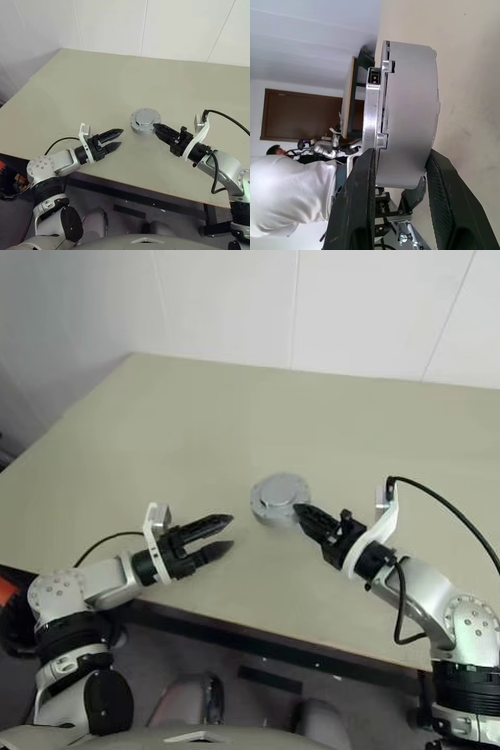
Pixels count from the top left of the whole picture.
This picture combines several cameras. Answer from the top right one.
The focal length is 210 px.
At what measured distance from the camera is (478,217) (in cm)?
6.3

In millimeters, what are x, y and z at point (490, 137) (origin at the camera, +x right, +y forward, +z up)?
(97, 170, -10)

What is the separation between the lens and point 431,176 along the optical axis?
8.7 centimetres

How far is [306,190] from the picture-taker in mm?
1087

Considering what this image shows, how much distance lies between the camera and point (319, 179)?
1.125 m

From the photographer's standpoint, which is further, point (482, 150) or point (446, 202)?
point (482, 150)

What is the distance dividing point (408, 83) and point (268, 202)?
1170mm

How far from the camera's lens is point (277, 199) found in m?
1.045

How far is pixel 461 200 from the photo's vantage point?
0.068m

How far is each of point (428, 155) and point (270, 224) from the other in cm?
124.0

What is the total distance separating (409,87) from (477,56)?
13.5 centimetres

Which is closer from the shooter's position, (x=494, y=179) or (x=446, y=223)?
(x=446, y=223)

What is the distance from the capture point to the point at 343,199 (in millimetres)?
66

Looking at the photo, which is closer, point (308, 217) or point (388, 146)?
point (388, 146)

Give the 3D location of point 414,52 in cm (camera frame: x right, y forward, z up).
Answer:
(1.9, 9.9, 3.5)

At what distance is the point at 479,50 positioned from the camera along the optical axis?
185mm

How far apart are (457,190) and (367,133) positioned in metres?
0.046
